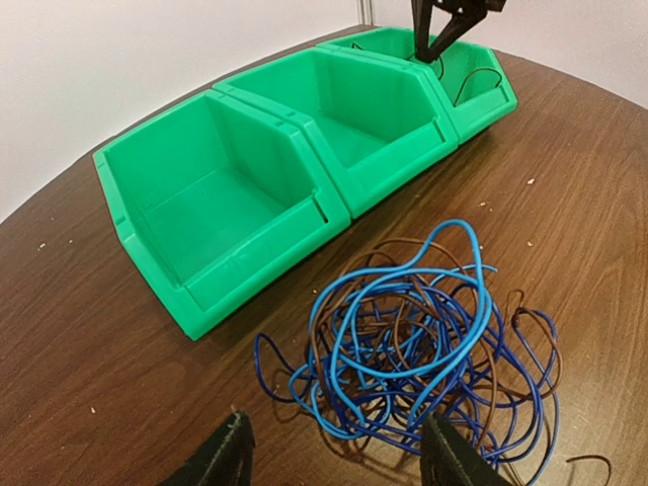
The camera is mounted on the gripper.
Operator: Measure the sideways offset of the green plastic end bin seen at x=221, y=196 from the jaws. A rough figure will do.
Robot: left 10cm
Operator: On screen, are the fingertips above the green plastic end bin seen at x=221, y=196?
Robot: no
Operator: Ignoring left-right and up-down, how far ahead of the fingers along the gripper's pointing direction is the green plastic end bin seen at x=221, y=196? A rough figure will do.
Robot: 21cm
